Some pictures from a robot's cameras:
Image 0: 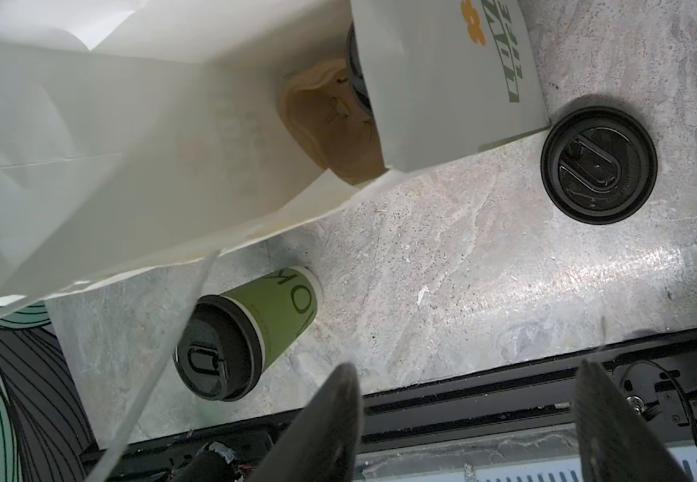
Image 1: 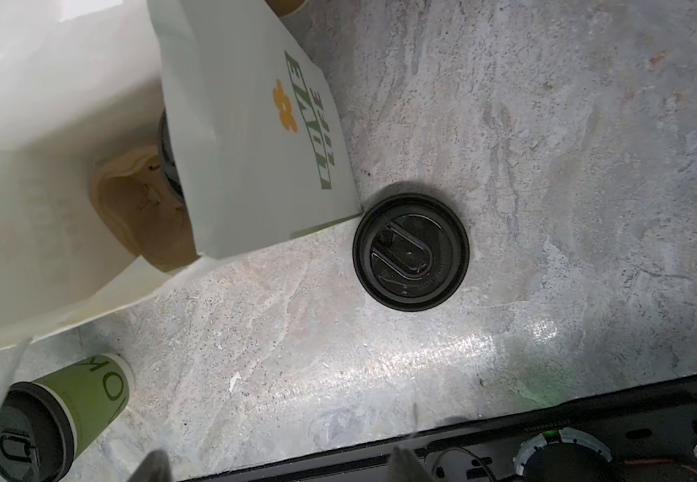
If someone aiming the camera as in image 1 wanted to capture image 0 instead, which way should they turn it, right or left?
left
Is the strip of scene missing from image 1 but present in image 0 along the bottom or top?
bottom
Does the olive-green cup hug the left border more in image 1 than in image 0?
yes
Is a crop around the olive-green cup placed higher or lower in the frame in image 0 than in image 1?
higher
